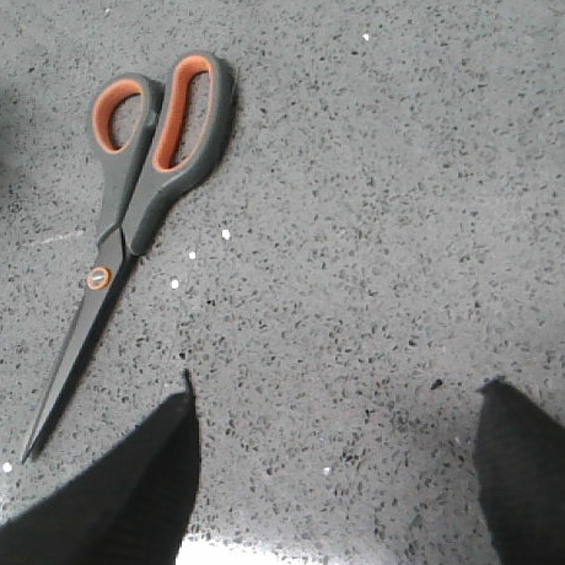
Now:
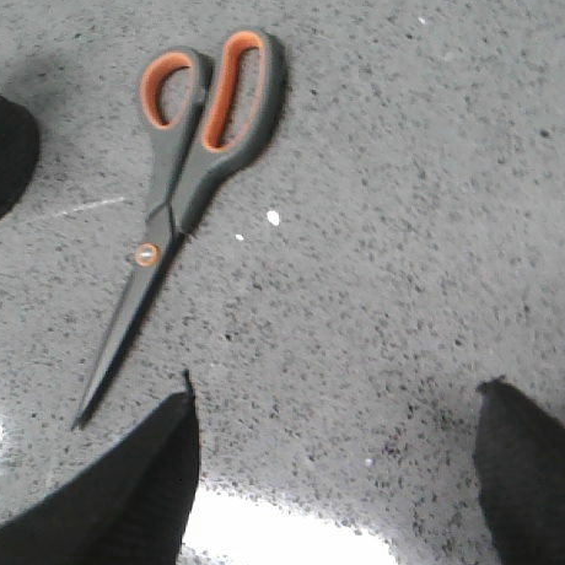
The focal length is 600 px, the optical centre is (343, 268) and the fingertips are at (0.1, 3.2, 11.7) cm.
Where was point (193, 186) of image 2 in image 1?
[144, 207]
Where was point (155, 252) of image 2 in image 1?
[106, 275]
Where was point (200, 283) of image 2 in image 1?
[154, 303]
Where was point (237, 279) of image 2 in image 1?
[191, 297]
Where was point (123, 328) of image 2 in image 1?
[75, 353]
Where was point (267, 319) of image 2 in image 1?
[221, 335]
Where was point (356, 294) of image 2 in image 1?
[310, 302]
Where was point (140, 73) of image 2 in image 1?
[92, 102]
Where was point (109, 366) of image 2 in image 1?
[62, 394]
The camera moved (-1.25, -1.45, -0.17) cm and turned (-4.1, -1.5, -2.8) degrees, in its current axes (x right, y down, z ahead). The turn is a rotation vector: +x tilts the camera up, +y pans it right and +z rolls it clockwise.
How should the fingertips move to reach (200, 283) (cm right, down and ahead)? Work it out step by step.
Same point in image 1: (154, 303)
Lens distortion: small
Without the rotation = (154, 303) rotated by (4.1, 1.5, 2.8) degrees = (171, 251)
Disparity in y = 251 - 283 = -32 px
Pixels from centre = 251 - 268 = -17 px
Depth = (focal length · move down - pixels from centre · move ahead) / disparity = (600 · (-1.45) - (-17) · (-0.17)) / (-32) = (-870 - 2.89) / (-32) = -872.89 / (-32) = 27.3 cm
Right of the camera = (x - centre x) · depth / focal length = (200 - 343) · 27.3 / 600 = -6.5 cm
Down from the camera = (y - centre y) · depth / focal length = (283 - 268) · 27.3 / 600 = 0.7 cm
From the fingertips = (right, down, depth) - fingertips = (-6.5, 0.7, 27.3) - (0.1, 3.2, 11.7) = (-6.6, -2.5, 15.6) cm
If I closed now, would that point be between the fingertips? no
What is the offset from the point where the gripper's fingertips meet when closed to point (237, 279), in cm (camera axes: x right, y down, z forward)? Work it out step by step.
Same point in image 1: (191, 297)
Lens distortion: small
Without the rotation = (191, 297) rotated by (4.1, 1.5, 2.8) degrees = (207, 247)
Disparity in y = 247 - 279 = -32 px
Pixels from centre = 247 - 268 = -21 px
Depth = (focal length · move down - pixels from centre · move ahead) / disparity = (600 · (-1.45) - (-21) · (-0.17)) / (-32) = (-870 - 3.57) / (-32) = -873.57 / (-32) = 27.3 cm
Right of the camera = (x - centre x) · depth / focal length = (237 - 343) · 27.3 / 600 = -4.8 cm
Down from the camera = (y - centre y) · depth / focal length = (279 - 268) · 27.3 / 600 = 0.5 cm
From the fingertips = (right, down, depth) - fingertips = (-4.8, 0.5, 27.3) - (0.1, 3.2, 11.7) = (-4.9, -2.7, 15.6) cm
If I closed now, would that point be between the fingertips? no
